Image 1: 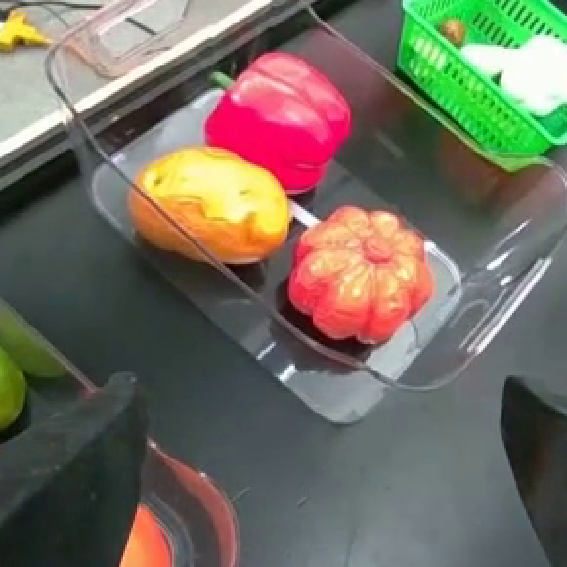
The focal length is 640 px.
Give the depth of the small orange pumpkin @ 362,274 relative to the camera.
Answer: 340 millimetres
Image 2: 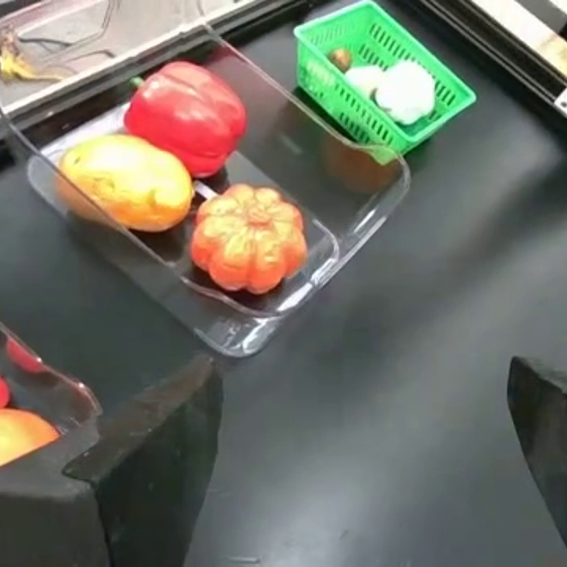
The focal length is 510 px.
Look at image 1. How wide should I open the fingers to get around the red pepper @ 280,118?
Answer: 73 millimetres
